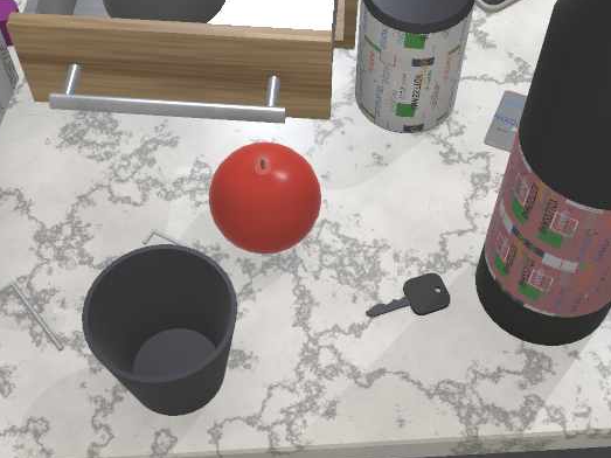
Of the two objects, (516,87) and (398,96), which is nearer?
(398,96)

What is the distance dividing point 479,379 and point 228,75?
262 millimetres

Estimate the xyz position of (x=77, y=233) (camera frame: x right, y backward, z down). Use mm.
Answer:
(-155, -654, 3)

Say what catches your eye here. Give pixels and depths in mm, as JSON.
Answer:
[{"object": "hex key", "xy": [30, 310], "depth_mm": 619}, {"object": "can", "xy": [411, 41], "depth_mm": 613}, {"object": "cup", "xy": [162, 326], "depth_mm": 606}]

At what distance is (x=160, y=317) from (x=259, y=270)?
7.7 cm

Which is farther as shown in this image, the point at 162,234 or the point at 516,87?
the point at 516,87

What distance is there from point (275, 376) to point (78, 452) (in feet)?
0.413

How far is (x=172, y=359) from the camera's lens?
23.59 inches

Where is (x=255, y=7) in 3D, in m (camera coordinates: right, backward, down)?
(-0.039, -0.748, -0.172)

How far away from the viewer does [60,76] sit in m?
0.675

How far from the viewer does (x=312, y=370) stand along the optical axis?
59.9cm

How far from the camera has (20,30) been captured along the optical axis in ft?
2.094

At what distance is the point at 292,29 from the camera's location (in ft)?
2.067

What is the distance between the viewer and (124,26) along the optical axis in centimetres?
63.2

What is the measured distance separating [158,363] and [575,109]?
0.302m

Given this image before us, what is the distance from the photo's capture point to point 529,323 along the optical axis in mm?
589

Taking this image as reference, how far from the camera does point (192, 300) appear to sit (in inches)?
23.05
